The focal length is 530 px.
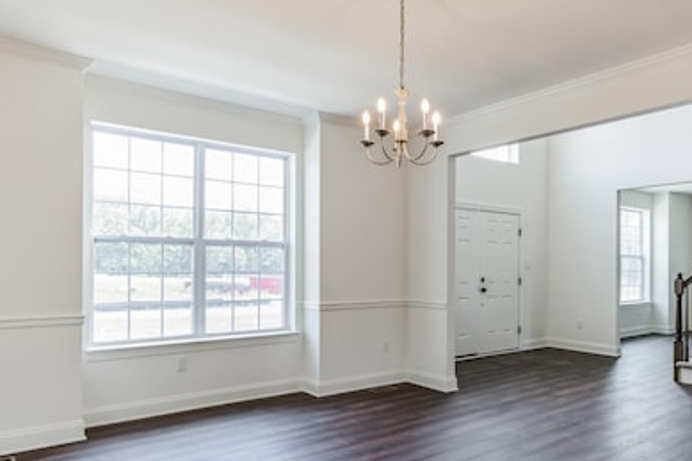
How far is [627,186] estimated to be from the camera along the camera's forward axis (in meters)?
7.27

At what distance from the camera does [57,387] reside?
151 inches

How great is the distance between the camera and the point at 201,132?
16.0ft

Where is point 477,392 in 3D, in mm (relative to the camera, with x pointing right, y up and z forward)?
(1335, -1639, 5118)

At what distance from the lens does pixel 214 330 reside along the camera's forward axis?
16.1 feet

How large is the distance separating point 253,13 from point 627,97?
262cm

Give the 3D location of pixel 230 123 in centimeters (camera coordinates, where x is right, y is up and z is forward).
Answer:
(-103, 95, 504)

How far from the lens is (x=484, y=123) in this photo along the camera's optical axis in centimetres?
496

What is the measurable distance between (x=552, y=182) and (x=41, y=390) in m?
7.31

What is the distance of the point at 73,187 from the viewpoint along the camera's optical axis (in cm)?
401

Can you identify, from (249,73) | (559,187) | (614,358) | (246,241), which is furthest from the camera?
(559,187)

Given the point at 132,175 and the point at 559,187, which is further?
the point at 559,187

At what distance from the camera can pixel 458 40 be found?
352 centimetres

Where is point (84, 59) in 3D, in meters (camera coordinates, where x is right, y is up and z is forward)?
(-1.84, 1.19, 4.07)

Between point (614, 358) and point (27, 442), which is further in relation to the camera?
point (614, 358)

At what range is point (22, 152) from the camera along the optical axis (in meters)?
3.85

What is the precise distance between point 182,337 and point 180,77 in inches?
85.4

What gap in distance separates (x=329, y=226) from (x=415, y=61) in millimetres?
1933

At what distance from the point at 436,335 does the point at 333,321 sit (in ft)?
3.56

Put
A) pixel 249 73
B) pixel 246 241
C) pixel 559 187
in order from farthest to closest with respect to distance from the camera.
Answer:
pixel 559 187 → pixel 246 241 → pixel 249 73

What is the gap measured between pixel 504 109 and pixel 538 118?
0.40m

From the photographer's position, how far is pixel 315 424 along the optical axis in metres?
4.14
